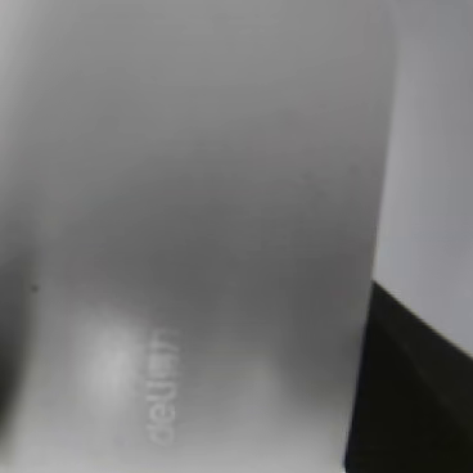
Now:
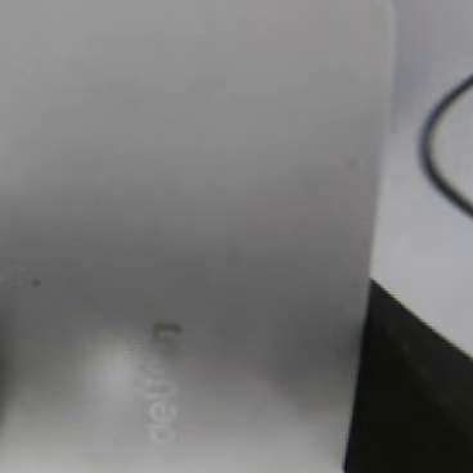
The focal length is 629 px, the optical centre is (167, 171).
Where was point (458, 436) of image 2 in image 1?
on the gripper
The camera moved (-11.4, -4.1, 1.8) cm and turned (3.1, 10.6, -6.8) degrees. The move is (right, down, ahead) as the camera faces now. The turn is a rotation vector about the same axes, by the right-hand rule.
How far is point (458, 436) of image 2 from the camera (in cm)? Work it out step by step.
In image 1: it moves with the camera, so can't triangulate
Estimated depth: about 6.6 cm
